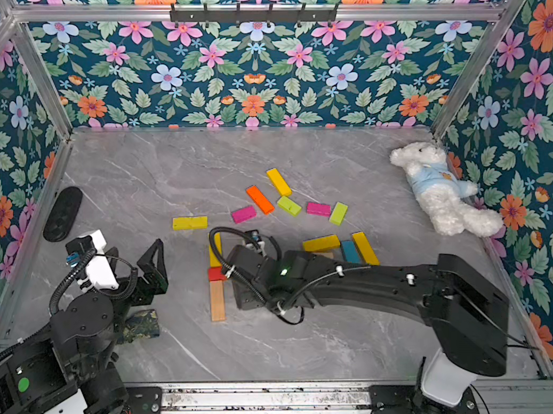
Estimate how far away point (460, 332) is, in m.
0.433
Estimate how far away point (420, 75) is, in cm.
111.5
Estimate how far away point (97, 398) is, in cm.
64.1
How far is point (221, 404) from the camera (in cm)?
76.7
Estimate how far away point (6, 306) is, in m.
0.930
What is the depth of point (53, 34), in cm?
101.1
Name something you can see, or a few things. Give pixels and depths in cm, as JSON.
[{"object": "yellow block at back", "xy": [277, 179], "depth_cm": 109.4}, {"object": "horizontal aluminium frame bar", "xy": [17, 12], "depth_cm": 94.7}, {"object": "floral patterned pouch", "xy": [148, 324], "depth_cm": 83.4}, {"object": "metal base rail", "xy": [522, 406], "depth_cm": 76.7}, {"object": "black oval case", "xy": [64, 210], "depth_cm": 100.8}, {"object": "yellow flat block", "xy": [200, 222], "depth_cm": 101.4}]
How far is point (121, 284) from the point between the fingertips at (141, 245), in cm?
10.7
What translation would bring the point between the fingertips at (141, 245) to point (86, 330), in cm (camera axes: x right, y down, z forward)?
-1.4, 5.6, -21.6
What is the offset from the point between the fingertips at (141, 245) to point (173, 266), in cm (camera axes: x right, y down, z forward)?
1.7, 10.1, 25.2
